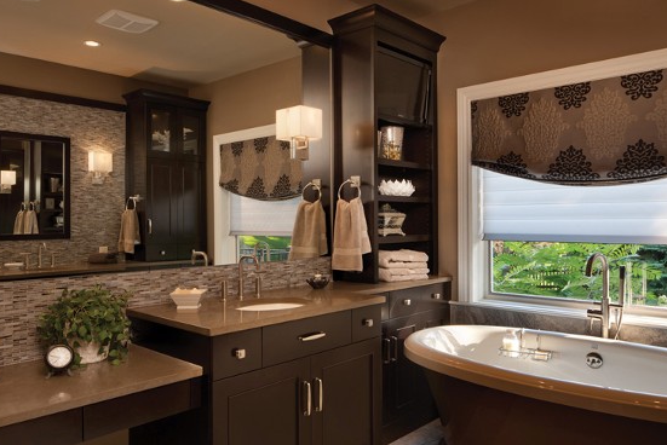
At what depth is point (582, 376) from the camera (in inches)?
106

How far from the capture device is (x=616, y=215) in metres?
2.95

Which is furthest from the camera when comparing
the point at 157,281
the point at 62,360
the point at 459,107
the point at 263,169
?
the point at 459,107

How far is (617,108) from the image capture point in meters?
2.88

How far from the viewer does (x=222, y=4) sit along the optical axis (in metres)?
2.67

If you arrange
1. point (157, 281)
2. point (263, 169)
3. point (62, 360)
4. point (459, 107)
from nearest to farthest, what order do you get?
point (62, 360)
point (157, 281)
point (263, 169)
point (459, 107)

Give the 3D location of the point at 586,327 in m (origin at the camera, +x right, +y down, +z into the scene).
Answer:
(1.45, 0.60, 2.99)

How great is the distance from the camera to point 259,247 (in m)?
2.90

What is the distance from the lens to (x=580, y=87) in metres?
3.01

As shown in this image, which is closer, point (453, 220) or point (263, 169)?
point (263, 169)

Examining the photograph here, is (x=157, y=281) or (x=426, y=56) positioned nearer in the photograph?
(x=157, y=281)

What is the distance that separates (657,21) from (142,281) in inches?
116

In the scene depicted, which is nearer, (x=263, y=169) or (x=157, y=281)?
(x=157, y=281)

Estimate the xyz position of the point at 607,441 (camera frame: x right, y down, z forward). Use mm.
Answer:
(1031, 828, 1977)

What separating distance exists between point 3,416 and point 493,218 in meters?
2.87

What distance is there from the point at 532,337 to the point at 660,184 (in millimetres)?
1076

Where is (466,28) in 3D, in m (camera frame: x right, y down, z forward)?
(0.90, -1.31, 3.52)

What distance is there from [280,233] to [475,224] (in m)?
1.33

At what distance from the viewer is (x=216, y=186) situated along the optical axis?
8.82ft

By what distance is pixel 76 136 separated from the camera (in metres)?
2.12

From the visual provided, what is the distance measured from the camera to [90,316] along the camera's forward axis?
6.12 feet

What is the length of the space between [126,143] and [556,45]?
2500mm

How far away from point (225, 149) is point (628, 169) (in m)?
2.17
